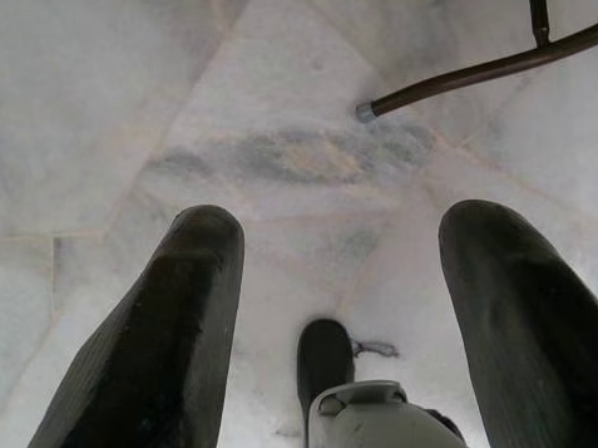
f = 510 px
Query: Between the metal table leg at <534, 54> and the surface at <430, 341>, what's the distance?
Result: 34.7 cm.
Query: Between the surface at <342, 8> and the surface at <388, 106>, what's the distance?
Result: 16.3 cm.
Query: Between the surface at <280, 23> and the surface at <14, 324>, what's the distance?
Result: 50.6 cm.
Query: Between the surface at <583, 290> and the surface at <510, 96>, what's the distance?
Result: 65.2 cm.
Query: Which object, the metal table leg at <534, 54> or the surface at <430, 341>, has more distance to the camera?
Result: The surface at <430, 341>.
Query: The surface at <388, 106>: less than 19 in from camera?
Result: No.
